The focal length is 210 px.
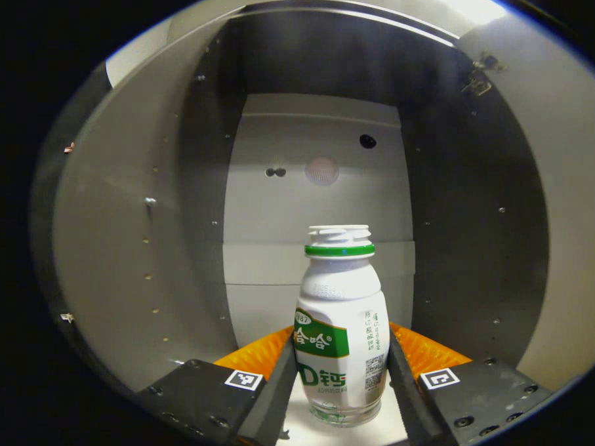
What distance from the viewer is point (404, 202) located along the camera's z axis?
1.204 feet

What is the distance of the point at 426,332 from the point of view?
283 mm

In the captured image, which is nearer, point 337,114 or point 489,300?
point 489,300

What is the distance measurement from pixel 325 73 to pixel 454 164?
0.306 m

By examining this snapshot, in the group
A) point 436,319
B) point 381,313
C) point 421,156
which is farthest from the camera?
point 421,156

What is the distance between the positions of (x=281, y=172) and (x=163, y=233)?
0.248 m

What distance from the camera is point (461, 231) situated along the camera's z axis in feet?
0.750

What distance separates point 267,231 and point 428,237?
279 millimetres

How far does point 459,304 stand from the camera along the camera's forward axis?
215mm

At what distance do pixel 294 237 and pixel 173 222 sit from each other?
0.674ft

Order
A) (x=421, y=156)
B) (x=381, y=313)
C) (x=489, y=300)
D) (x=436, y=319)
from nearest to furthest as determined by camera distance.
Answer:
1. (x=381, y=313)
2. (x=489, y=300)
3. (x=436, y=319)
4. (x=421, y=156)

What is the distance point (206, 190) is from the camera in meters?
0.274

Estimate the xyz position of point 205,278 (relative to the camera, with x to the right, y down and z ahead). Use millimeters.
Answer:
(-129, 83, 259)

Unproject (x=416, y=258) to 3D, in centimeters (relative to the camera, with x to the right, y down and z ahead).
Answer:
(22.0, 7.6, 34.2)

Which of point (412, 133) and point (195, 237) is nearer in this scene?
point (195, 237)

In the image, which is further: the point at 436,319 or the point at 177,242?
the point at 436,319

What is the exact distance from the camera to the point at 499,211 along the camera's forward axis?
0.158 metres

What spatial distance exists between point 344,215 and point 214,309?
0.908ft

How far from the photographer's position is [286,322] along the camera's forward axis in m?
0.331

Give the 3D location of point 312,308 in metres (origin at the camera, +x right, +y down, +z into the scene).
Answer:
(0.006, 0.047, 0.094)

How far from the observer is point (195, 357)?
174mm

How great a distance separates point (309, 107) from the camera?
38.8 centimetres

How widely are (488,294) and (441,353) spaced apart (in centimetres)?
18.6
